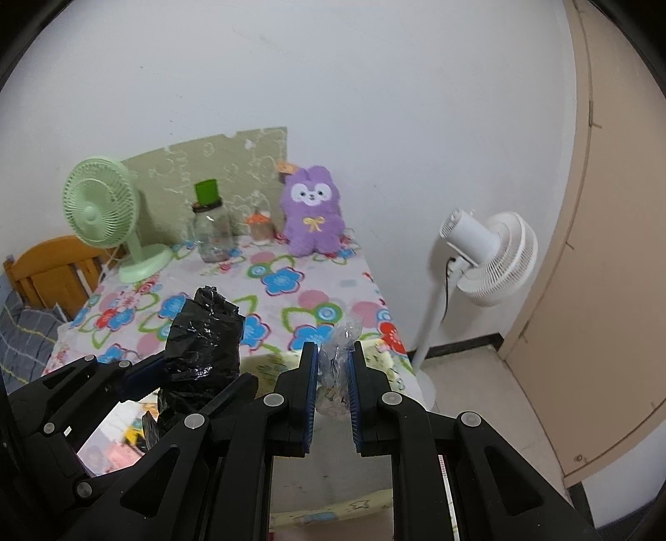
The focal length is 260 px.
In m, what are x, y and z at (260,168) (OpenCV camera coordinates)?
(-0.175, -0.291, 0.577)

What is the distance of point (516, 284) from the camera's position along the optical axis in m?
0.503

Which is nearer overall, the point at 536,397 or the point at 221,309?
the point at 221,309

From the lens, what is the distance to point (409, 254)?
2.576 ft

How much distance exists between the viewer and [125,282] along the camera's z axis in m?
0.490

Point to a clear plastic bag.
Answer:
(339, 366)

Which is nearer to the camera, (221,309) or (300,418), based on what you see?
(300,418)

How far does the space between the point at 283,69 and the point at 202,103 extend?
21.0 centimetres

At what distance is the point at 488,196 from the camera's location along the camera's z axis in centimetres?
68.8

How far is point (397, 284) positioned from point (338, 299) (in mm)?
456

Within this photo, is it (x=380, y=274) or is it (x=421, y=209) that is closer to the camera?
(x=421, y=209)

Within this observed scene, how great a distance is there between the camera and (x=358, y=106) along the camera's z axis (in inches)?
20.15

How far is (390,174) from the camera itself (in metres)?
0.627

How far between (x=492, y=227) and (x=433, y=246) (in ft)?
0.716

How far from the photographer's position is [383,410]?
0.239 ft

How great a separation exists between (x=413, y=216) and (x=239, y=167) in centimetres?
50.1

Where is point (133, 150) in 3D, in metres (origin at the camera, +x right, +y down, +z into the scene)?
(-0.529, -0.364, 0.461)

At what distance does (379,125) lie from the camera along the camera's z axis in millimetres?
546
